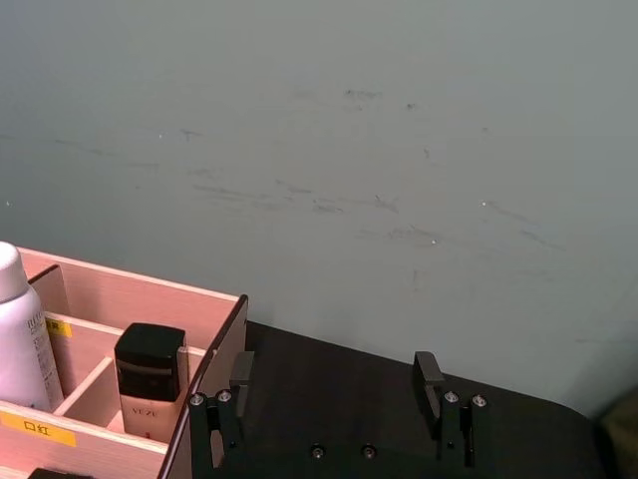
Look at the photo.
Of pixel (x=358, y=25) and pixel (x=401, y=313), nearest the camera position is pixel (x=358, y=25).
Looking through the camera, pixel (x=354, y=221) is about 16.6 inches away.
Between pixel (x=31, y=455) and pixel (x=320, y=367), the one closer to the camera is pixel (x=31, y=455).
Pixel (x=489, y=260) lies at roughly 16.0 inches from the camera.
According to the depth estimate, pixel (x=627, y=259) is 14.8 inches from the camera.
